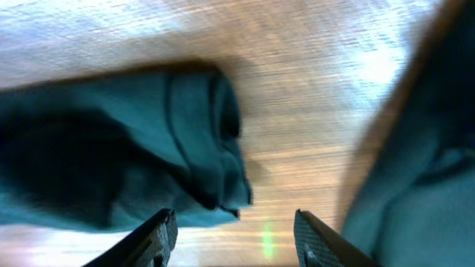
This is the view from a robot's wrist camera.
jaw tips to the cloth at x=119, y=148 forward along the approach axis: 0.8 inches
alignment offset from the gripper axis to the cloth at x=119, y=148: left: 2.0 inches / up: 0.8 inches
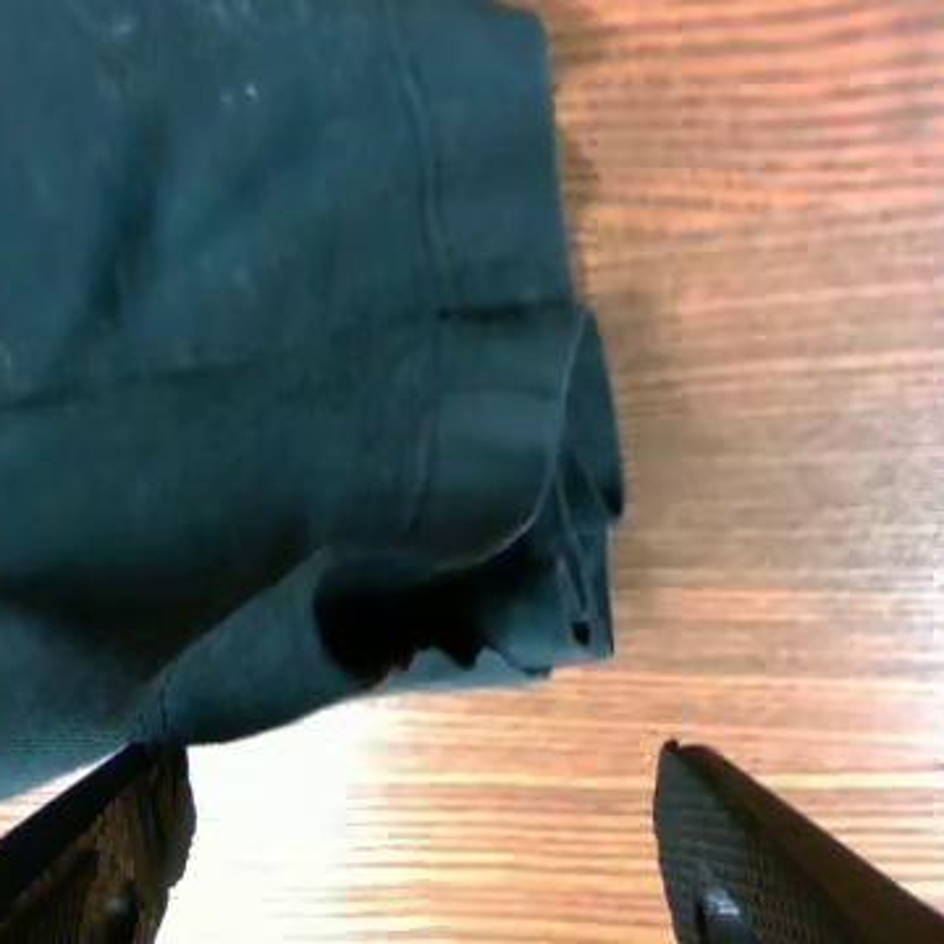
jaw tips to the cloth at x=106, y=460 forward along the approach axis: 3.9 inches
